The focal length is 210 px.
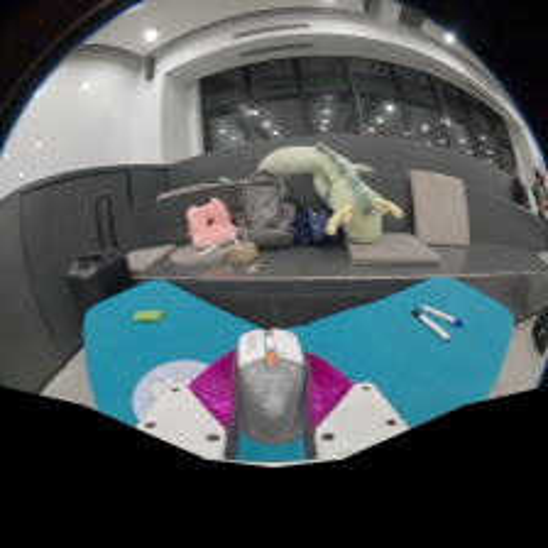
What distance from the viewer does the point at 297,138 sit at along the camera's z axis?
1.599 metres

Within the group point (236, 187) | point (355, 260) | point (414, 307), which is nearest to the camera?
point (414, 307)

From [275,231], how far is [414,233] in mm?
882

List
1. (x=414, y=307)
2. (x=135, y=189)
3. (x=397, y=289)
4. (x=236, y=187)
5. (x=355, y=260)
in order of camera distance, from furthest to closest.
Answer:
(x=135, y=189), (x=236, y=187), (x=355, y=260), (x=397, y=289), (x=414, y=307)

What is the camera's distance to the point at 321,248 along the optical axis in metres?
1.131

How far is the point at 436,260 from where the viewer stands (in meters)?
0.762

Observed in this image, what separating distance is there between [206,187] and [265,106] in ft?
6.254

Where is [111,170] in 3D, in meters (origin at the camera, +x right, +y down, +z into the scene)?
(-1.257, -0.796, 1.123)

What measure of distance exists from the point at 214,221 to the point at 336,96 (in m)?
2.460

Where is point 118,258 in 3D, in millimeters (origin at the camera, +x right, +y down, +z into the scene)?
(-772, -75, 853)

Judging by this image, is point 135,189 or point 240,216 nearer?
point 240,216

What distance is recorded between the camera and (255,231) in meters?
1.143

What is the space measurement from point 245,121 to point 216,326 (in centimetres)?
288.9

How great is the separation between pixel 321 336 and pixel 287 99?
3016mm

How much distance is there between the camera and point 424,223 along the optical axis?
3.424 feet

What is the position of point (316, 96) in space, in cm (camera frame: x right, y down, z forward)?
(57.1, -236.8, 207.7)

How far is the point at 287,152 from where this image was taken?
1246mm

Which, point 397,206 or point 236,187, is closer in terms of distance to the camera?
point 397,206

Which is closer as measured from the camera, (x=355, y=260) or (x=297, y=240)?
(x=355, y=260)

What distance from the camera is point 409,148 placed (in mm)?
1383

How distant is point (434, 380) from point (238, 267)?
2.866 feet

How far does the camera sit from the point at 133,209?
1.472 metres

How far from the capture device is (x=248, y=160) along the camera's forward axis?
69.11 inches
